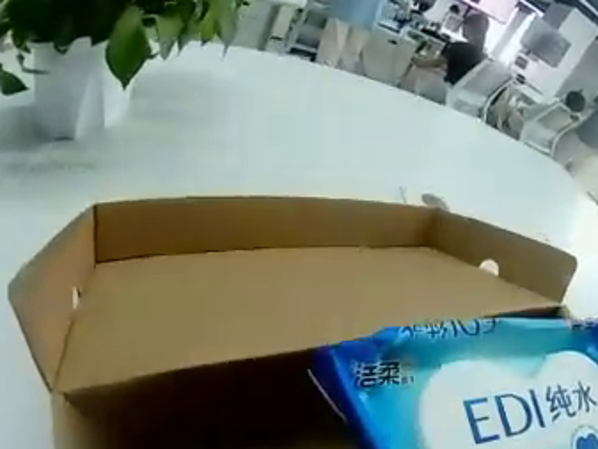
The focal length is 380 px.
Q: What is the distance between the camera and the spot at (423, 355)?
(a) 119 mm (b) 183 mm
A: (a)
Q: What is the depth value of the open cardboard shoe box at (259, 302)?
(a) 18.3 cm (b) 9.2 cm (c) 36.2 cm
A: (a)
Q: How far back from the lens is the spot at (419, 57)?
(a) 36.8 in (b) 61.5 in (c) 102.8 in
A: (c)
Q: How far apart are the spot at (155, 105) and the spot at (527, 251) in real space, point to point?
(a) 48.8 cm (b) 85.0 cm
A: (a)
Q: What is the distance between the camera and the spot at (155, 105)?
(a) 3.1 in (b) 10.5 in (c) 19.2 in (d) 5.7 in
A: (c)
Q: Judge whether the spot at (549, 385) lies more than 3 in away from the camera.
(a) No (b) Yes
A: (b)
